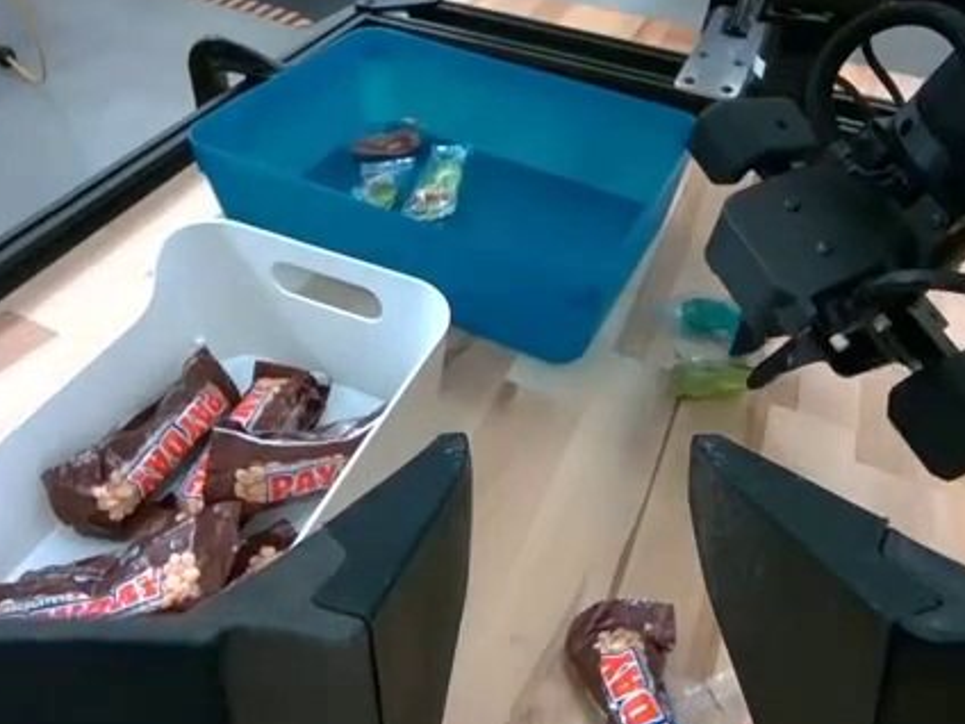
Operator: If this photo were printed on thin paper and viewed from the front, which side would the dark brown candy bar seen at [285, 399] be on, right or left?
Robot: Left.
Operator: If the dark brown candy bar seen at [285, 399] were nudged slightly rightward in the image, would it get farther sideways from the dark brown-red candy bar seen at [624, 629]?
Robot: No.
Operator: Working up from the photo's lower edge, would the dark brown-red candy bar seen at [624, 629] be met later than the dark brown candy bar seen at [285, 399]?
Robot: No.
